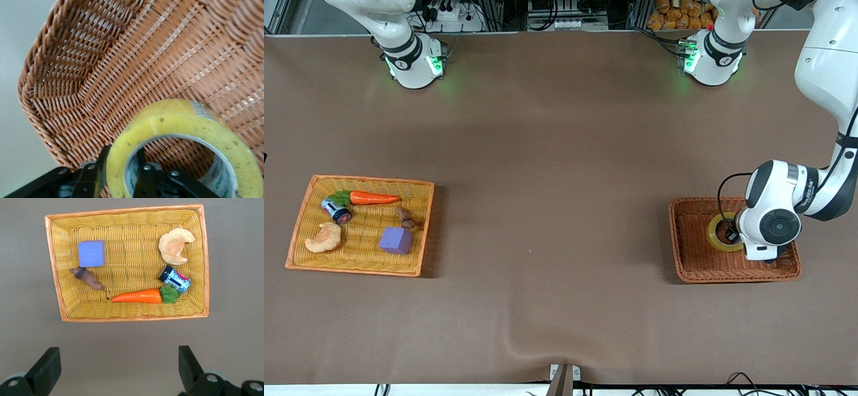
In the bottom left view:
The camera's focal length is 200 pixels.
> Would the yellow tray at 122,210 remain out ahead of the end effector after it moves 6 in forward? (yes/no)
Yes.
